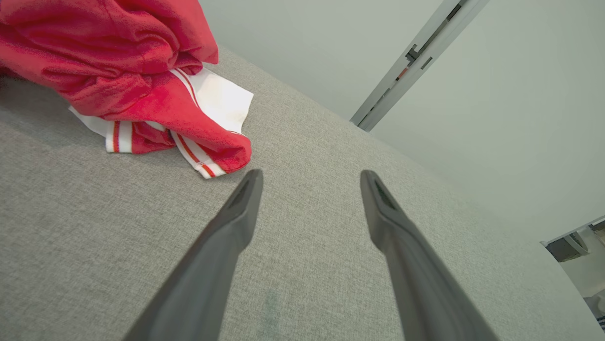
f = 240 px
3D dist point (199, 194) to the garment located at (132, 69) - 9.8 cm.
the garment located at (132, 69) depth value - 15.2 cm.
depth of point (296, 99) - 37.7 cm.
which farther point (287, 161) or point (207, 198) - Point (287, 161).
nearer the camera, point (102, 109) or point (102, 10) - Point (102, 10).
